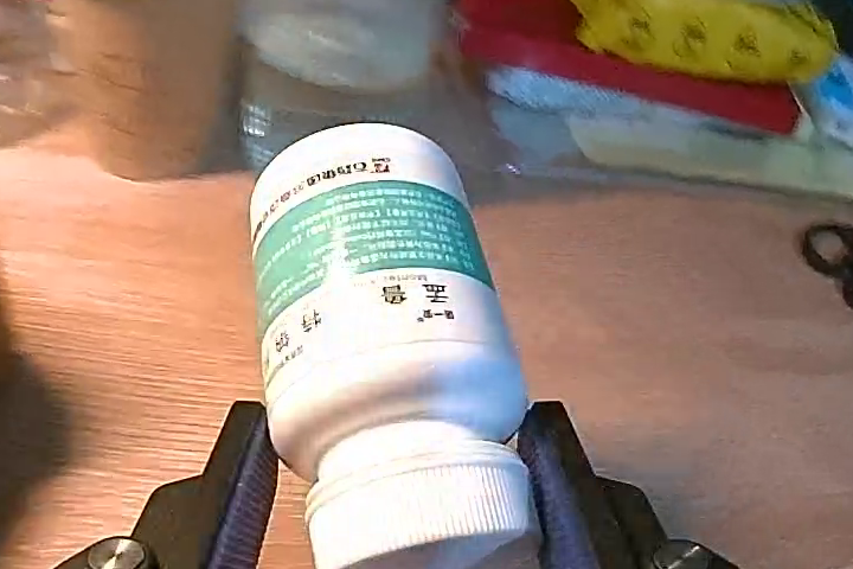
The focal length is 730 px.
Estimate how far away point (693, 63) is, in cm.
31.7
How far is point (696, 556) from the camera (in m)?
0.07
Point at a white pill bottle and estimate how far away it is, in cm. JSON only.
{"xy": [390, 364], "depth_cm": 10.1}
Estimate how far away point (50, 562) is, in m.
0.15
